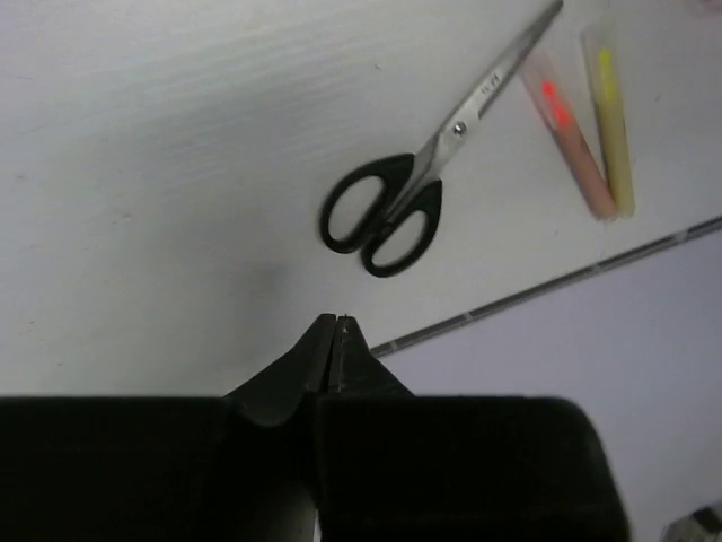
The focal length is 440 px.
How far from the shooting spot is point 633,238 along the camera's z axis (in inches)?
11.52

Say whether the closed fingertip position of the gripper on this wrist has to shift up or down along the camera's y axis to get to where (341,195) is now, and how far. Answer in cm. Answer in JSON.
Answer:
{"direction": "up", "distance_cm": 5.6}

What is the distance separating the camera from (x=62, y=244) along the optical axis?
202 mm

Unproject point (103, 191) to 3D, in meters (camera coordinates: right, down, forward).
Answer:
(-0.110, -0.037, 0.194)

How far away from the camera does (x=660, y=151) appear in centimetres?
26.0

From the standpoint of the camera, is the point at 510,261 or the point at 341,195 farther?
the point at 510,261

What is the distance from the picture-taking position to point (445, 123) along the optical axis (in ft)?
0.711

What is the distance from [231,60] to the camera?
179 mm

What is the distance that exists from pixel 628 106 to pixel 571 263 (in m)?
0.099

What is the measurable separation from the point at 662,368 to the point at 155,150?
430 mm

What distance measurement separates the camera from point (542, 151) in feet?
0.783

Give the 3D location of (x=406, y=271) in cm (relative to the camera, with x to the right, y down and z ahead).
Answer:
(3.2, -0.2, 25.9)

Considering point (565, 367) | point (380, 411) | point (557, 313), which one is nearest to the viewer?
point (380, 411)

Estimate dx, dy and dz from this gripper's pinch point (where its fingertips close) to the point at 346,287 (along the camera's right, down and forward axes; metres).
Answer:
(0.002, -0.010, 0.105)

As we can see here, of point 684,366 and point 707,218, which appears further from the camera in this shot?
point 684,366

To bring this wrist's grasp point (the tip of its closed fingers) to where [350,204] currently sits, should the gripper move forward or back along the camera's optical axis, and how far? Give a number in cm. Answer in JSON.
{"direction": "forward", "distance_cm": 7.8}

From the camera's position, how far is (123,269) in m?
0.216

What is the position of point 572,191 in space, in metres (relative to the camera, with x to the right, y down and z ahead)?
(0.129, -0.049, 0.258)

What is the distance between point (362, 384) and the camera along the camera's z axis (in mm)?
87

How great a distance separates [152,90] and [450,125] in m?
0.135

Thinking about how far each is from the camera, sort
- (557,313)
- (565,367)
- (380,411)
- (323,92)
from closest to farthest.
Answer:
(380,411), (323,92), (557,313), (565,367)

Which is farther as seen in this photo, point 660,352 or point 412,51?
point 660,352

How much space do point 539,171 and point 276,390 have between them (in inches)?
8.50

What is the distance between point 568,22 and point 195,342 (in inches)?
9.82

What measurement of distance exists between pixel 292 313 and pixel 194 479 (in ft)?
0.739

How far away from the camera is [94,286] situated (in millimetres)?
216

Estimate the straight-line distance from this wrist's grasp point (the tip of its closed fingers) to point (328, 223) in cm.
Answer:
8.8
